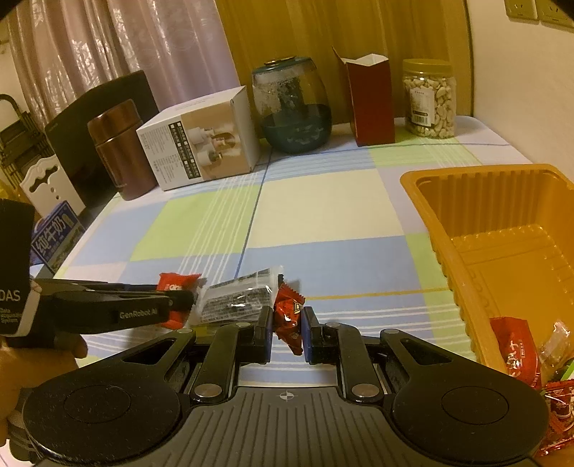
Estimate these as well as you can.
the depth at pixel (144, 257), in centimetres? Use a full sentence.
Along the camera's viewing axis, pixel (144, 257) is 33 centimetres out.
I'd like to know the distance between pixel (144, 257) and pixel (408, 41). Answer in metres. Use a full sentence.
In the real scene, pixel (144, 257) and pixel (408, 41) are separated by 0.60 metres, point to point.
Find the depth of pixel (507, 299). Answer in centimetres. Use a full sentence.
Pixel (507, 299) lies at roughly 16 centimetres from the camera.
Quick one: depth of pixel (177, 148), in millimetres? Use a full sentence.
Seen from the camera, pixel (177, 148) lies at a depth of 402 millimetres.
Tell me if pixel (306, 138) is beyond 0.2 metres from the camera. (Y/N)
Y
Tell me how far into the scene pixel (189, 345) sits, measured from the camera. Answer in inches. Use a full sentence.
The camera is separated from pixel (189, 345) by 3 inches.
